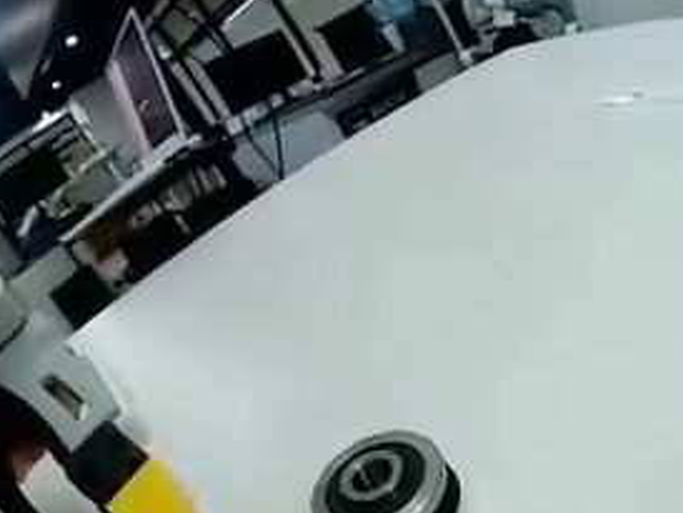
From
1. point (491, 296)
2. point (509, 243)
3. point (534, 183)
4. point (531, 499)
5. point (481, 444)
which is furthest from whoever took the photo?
point (534, 183)

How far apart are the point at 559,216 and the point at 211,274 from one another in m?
0.336

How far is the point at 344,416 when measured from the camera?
8.18 inches

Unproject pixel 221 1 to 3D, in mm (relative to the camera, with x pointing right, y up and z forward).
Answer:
(-911, 2358, 4327)

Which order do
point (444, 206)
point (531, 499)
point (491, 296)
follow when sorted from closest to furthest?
point (531, 499) < point (491, 296) < point (444, 206)

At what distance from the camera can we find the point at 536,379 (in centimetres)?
17.9

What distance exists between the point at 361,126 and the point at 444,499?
2.209 metres

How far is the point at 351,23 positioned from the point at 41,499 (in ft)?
11.354

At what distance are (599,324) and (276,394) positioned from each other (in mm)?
151

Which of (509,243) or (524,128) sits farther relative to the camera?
(524,128)

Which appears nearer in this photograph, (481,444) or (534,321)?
(481,444)

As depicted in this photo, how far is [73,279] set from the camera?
356.3 cm

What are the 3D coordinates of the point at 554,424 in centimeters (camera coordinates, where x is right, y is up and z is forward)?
(7.1, -4.9, 15.6)

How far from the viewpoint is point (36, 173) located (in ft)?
11.419

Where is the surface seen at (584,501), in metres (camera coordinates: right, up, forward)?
(0.071, -0.061, 0.124)

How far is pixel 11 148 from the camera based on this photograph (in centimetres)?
443.5

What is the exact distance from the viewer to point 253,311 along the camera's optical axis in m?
0.358

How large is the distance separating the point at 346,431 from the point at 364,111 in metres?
2.164

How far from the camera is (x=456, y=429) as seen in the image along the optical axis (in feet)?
0.572

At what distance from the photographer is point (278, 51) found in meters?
2.848

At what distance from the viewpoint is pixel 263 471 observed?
7.71 inches

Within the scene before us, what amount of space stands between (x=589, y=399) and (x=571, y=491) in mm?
38
